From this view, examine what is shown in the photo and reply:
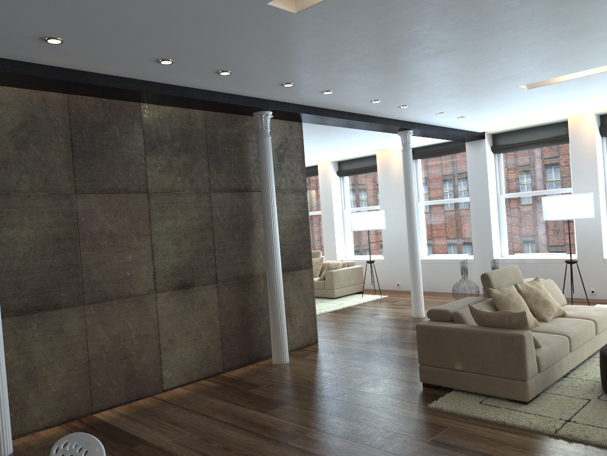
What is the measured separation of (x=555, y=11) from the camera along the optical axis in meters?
3.85

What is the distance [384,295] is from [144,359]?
6250mm

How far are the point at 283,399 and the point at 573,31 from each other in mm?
4013

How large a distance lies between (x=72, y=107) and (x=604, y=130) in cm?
793

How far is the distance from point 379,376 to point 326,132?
4273 millimetres

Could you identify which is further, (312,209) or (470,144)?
(312,209)

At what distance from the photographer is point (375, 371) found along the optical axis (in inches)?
214

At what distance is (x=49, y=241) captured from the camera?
4564mm

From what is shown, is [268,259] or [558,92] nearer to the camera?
[268,259]

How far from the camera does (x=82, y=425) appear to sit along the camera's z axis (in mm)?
4516

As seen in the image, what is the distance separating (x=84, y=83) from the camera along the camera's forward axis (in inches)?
174

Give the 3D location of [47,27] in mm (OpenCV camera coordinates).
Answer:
(-1686, -1319, 3466)

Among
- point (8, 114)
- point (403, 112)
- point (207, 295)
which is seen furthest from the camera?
point (403, 112)

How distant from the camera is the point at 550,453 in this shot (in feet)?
11.1

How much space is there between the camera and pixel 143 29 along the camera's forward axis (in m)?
3.62

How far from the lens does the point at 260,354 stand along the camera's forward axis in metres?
6.19

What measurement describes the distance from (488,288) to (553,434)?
193 centimetres

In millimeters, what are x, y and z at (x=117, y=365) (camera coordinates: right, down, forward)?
(-1753, 1291, 4944)

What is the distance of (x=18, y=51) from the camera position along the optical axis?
3863mm

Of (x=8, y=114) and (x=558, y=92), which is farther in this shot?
(x=558, y=92)

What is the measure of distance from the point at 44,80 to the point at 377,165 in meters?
8.09

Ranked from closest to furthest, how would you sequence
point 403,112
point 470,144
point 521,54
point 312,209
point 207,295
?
point 521,54, point 207,295, point 403,112, point 470,144, point 312,209

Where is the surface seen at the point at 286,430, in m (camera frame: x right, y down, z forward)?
(-0.13, 1.57, 4.08)
